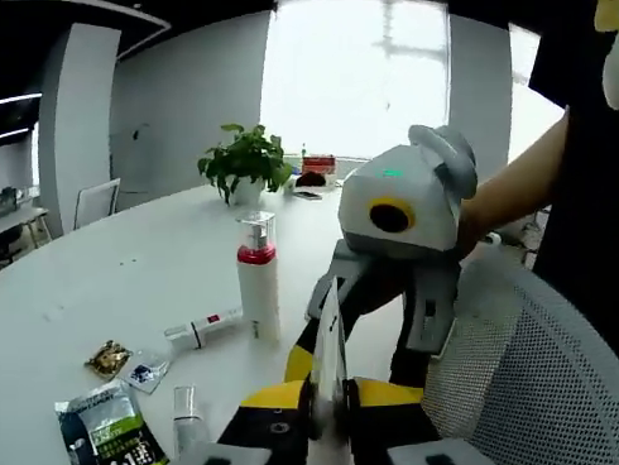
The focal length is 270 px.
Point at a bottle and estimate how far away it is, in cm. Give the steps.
Position in the image: (255, 252)
Edges: (239, 277), (276, 276)
Size in pixels = √((276 − 239)² + (277 − 276)²) = 37 px
Actual size ≈ 4.2 cm
Depth = focal length × actual size / size in pixels = 270 × 4.2 / 37 = 30.6 cm
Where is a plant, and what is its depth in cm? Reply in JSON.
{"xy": [253, 157], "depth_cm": 94.8}
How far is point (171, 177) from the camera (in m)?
2.664
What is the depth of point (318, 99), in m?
2.243
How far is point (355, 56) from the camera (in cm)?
201.1
